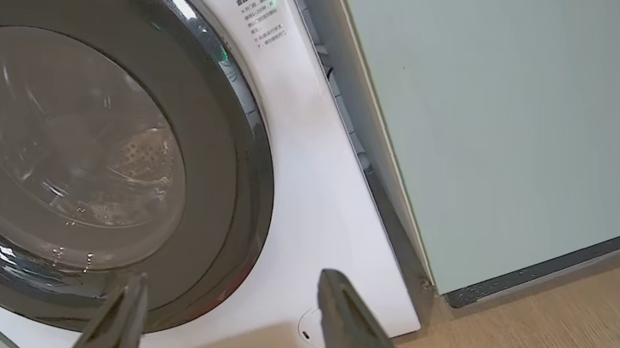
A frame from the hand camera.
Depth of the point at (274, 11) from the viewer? 401 mm.
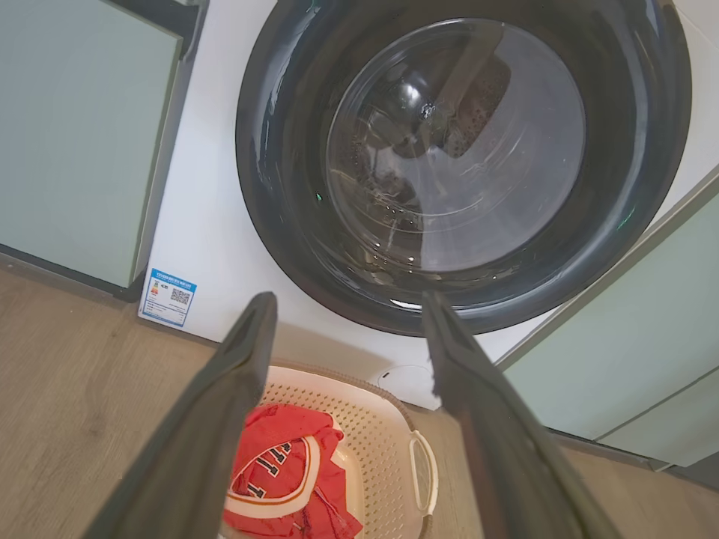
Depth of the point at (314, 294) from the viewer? 524 mm.
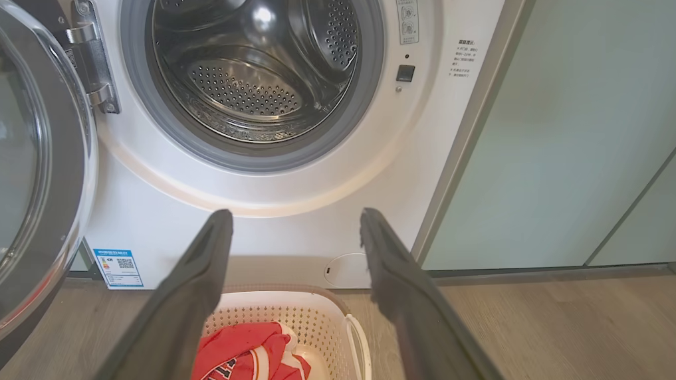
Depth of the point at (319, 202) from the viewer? 568 mm.
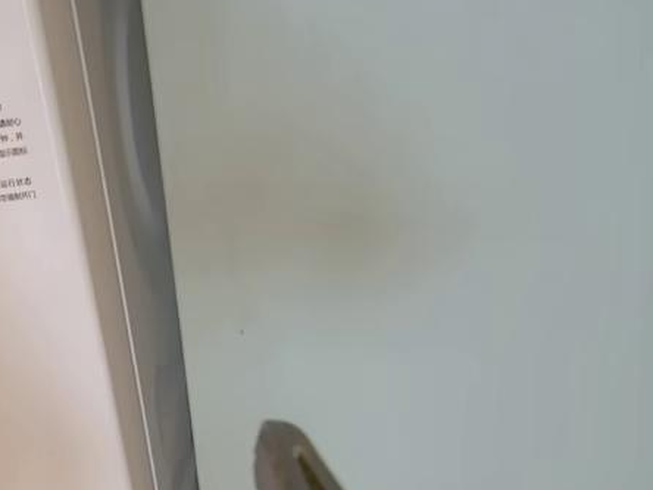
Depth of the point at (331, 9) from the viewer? 313 mm.
